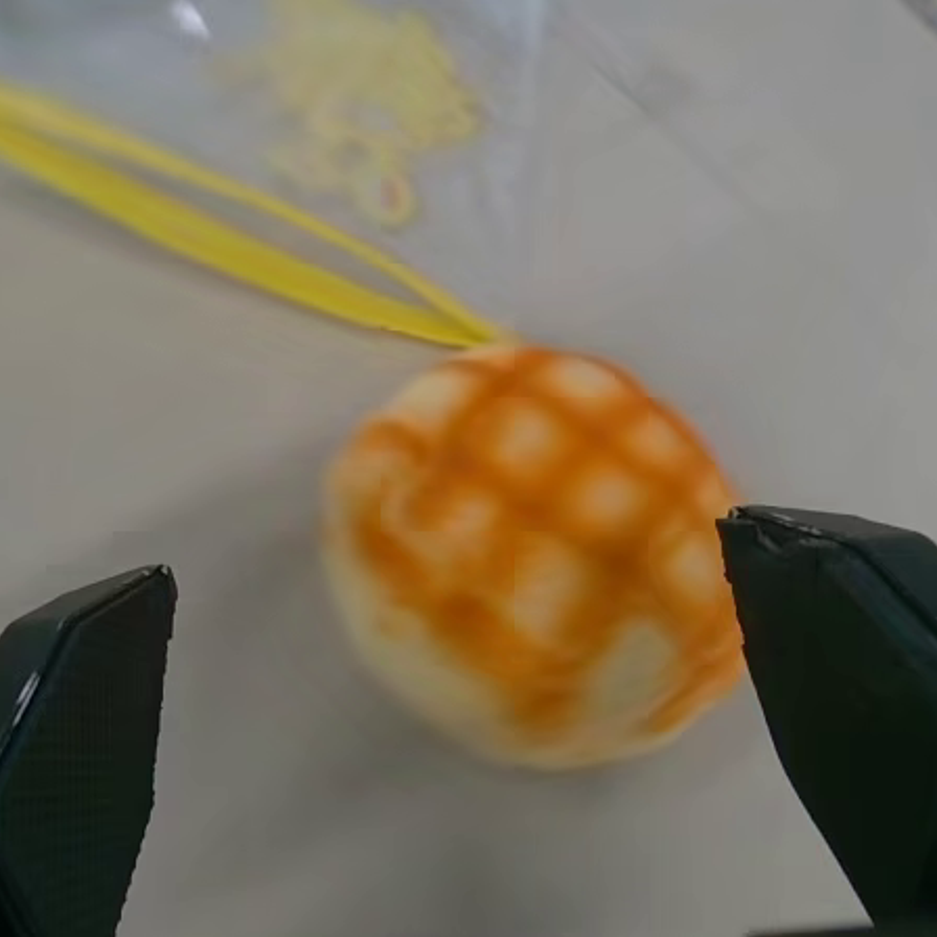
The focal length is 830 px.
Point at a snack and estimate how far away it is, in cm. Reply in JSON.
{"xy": [536, 553], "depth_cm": 14.1}
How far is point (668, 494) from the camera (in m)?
0.15
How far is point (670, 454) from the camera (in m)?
0.15
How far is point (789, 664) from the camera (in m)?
0.08
